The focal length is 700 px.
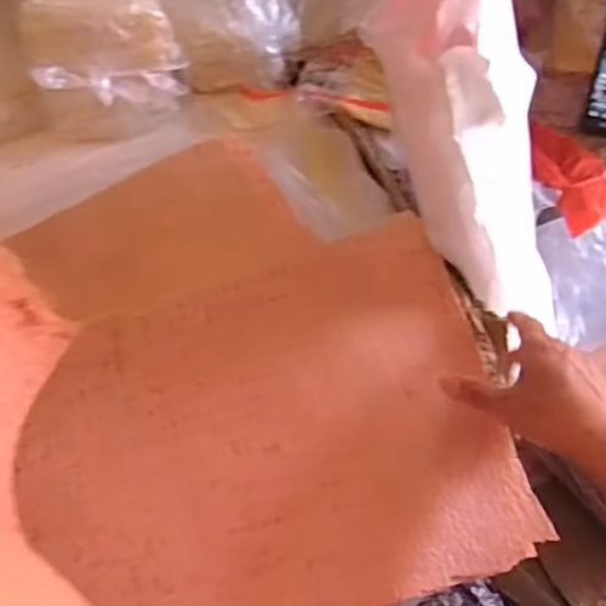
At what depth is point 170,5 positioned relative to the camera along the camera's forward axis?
2.725 feet

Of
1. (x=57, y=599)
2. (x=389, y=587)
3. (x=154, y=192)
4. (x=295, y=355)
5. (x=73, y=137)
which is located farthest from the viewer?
(x=73, y=137)

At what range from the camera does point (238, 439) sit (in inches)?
19.21

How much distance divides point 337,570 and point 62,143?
532 mm

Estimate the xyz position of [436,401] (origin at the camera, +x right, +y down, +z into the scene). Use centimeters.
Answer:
(9.8, 7.2, 49.2)

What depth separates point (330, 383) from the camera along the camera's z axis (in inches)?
19.83

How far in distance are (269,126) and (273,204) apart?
0.19 meters

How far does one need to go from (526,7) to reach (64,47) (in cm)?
53.8

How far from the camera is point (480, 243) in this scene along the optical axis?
525 mm

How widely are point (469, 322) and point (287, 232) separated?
0.17m

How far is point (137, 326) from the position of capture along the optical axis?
1.830ft

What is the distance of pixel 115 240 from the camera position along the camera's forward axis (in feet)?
1.97

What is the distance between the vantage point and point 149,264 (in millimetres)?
587

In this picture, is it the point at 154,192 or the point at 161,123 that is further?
the point at 161,123

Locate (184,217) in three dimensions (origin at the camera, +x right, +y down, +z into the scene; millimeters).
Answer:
(-93, -68, 604)

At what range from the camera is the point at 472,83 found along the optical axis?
439mm

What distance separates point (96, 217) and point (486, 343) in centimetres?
33.5

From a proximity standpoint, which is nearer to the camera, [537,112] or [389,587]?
[389,587]

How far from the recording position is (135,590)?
1.416 ft

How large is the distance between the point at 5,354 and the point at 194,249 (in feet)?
0.65

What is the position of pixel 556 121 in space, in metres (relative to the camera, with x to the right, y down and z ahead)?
(0.281, -0.196, 0.761)

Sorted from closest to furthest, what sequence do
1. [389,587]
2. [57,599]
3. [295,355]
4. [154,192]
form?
[57,599], [389,587], [295,355], [154,192]

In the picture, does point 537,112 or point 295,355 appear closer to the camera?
point 295,355
